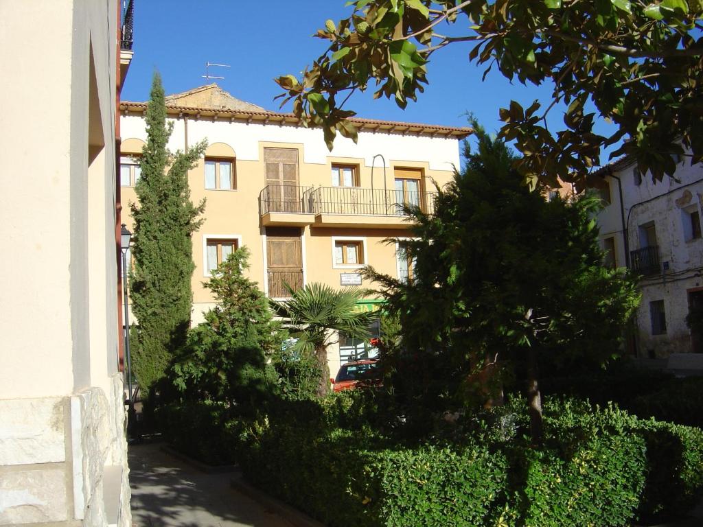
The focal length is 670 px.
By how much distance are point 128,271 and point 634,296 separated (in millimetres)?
15386

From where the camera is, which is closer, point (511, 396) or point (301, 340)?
point (511, 396)

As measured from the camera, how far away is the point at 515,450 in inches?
245

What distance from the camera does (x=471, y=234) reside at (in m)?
7.29

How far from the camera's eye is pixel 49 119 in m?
1.86

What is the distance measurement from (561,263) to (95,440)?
5952 mm

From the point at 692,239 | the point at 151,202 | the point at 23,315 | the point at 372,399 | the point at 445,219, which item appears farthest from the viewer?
the point at 692,239

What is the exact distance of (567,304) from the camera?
7.01 metres

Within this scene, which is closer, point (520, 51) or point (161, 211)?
point (520, 51)

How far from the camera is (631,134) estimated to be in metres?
6.17

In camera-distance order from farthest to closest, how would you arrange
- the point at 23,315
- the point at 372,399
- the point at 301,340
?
the point at 301,340 → the point at 372,399 → the point at 23,315

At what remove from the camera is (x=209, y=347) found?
47.1 ft

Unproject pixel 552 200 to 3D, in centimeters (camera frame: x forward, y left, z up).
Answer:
(761, -229, 72)

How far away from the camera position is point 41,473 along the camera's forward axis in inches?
67.3

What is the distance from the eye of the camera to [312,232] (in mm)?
24234

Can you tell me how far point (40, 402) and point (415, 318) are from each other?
609 centimetres

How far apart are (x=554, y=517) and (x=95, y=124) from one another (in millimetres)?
5105

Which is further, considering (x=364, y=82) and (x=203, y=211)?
(x=203, y=211)

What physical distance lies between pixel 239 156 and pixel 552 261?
1795 cm

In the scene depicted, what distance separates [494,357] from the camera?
25.3 ft

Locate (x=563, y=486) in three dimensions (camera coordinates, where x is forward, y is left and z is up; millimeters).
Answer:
(6180, -1971, -2073)

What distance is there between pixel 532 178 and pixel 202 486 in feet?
23.4

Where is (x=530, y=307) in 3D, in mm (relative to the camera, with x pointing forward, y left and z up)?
(7227, -1940, -473)
